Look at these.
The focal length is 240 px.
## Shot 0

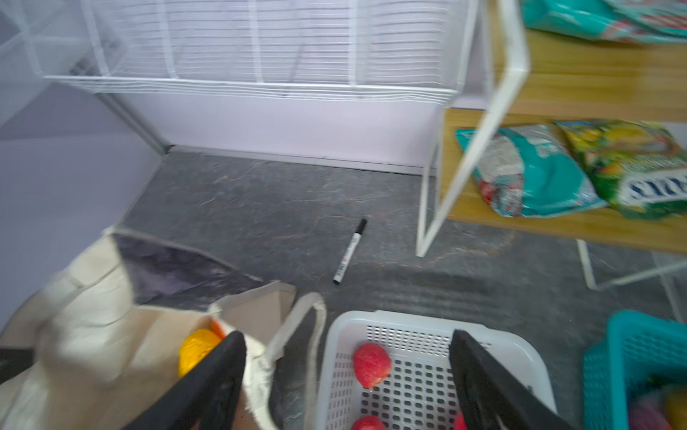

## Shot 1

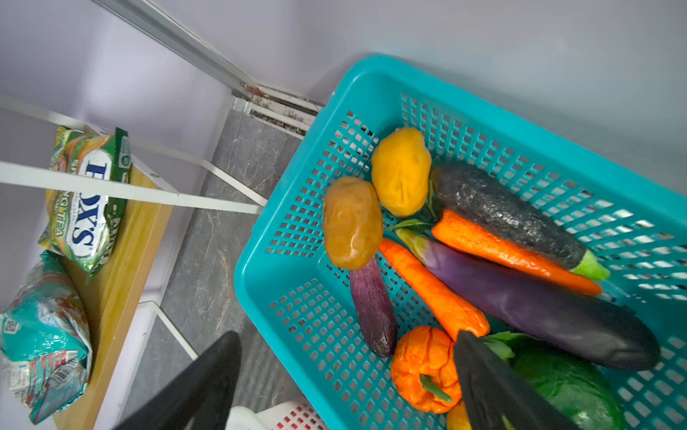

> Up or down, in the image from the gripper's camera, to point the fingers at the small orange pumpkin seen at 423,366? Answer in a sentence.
Move down in the image.
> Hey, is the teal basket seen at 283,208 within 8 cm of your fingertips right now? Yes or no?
no
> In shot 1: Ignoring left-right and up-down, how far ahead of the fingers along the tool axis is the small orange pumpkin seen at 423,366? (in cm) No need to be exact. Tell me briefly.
Close to 7 cm.
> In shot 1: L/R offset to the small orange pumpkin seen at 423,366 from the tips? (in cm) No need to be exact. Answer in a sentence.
I'd say 7 cm right.
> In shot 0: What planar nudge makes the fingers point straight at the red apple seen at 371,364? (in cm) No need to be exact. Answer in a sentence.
Move 4 cm right and 25 cm down.
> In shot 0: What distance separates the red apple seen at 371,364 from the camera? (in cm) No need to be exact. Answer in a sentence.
It's 34 cm away.
